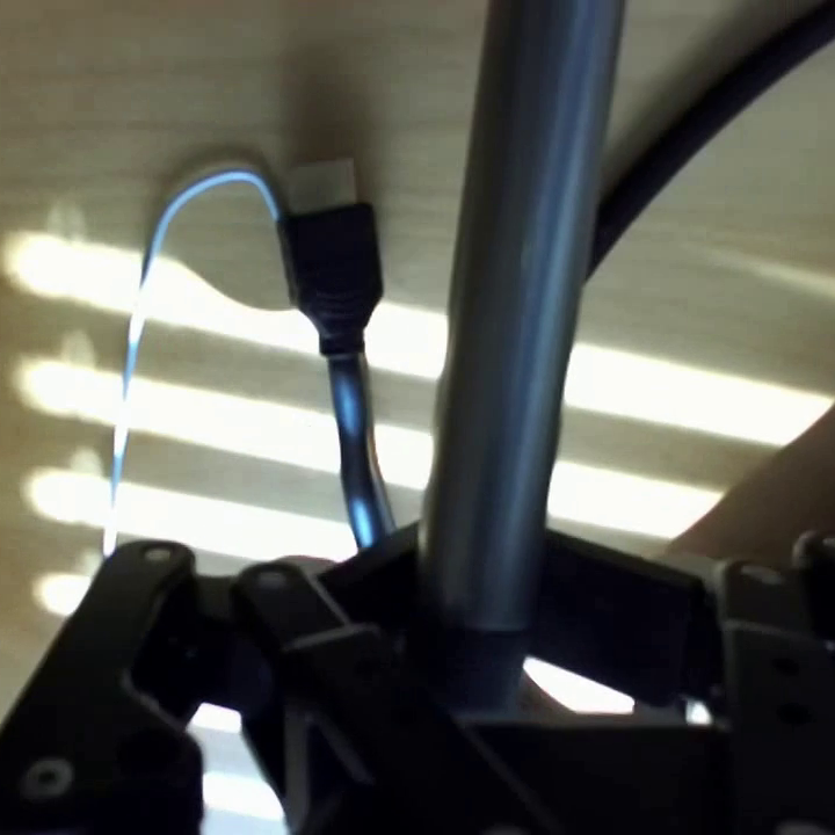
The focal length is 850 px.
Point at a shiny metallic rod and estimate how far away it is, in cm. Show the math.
Location: (543, 100)
Edges: (451, 303), (576, 321)
Size in pixels = sqrt((576 - 451)**2 + (321 - 303)**2) = 126 px
Physical size ~ 1.7 cm
Distance = focal length * physical size / size in pixels = 850 * 1.7 / 126 = 11.5 cm
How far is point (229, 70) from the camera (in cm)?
17.6
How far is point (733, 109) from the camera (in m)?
0.172
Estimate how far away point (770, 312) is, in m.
0.191
